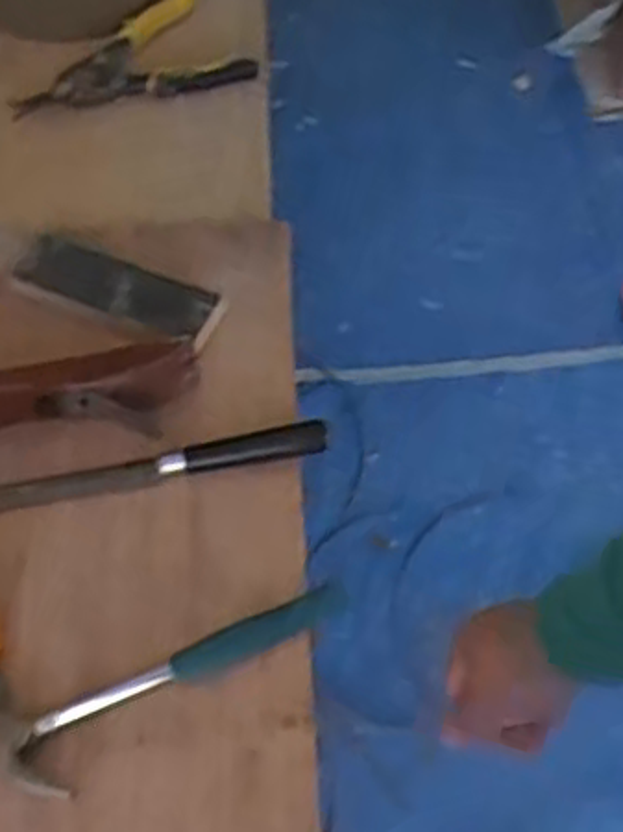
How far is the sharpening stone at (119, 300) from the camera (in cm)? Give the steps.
Opposite edges: (23, 255), (217, 324)
True span ≈ 17.3 cm
Apparent span = √((217 − 23)² + (324 − 255)²) = 206 px
Focal length ≈ 1080 px
Distance = focal length × true span ÷ apparent span = 1080 × 17.3 ÷ 206 = 90.7 cm
